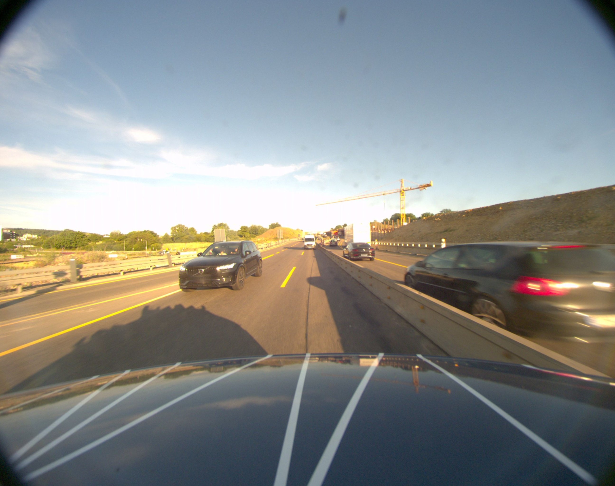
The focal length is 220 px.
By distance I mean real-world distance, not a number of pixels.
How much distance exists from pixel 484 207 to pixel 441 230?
5.34 meters

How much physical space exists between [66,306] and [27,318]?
1169 millimetres

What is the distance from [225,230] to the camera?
83.2 ft

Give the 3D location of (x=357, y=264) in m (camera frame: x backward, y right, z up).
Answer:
(-14.92, 3.40, -1.29)

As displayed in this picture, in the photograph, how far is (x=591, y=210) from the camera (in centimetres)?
1490

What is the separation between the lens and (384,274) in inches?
404

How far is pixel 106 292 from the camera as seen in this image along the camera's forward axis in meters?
8.74

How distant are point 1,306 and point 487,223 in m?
32.9

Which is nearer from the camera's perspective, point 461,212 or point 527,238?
point 527,238

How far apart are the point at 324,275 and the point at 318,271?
58.7 inches

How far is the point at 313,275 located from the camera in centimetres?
1089

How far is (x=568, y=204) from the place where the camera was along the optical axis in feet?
55.5

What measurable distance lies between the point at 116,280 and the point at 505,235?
2834cm

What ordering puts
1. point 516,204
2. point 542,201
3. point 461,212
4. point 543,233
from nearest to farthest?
point 543,233 < point 542,201 < point 516,204 < point 461,212

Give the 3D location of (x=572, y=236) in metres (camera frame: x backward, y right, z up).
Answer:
(-13.89, 16.98, 0.58)

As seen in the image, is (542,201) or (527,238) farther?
(542,201)

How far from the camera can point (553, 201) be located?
18700mm

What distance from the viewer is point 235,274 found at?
693 cm

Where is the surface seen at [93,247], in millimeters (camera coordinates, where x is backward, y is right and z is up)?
(-15510, -15447, -150)

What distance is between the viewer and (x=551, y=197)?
64.6 feet

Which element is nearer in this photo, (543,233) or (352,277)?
(352,277)

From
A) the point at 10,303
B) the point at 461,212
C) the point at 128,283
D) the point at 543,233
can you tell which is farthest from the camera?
the point at 461,212

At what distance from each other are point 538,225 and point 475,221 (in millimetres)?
7875
